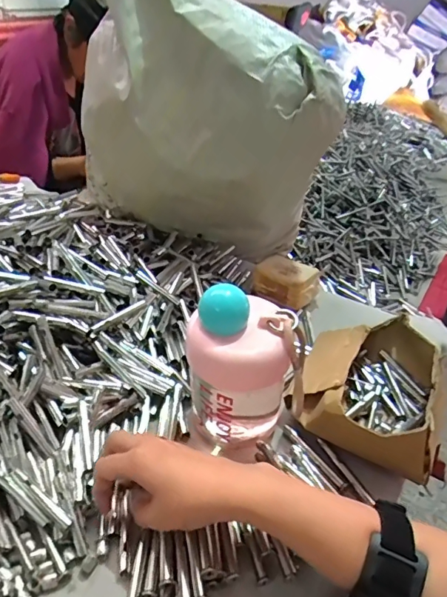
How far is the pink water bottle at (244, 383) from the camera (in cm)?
41.4
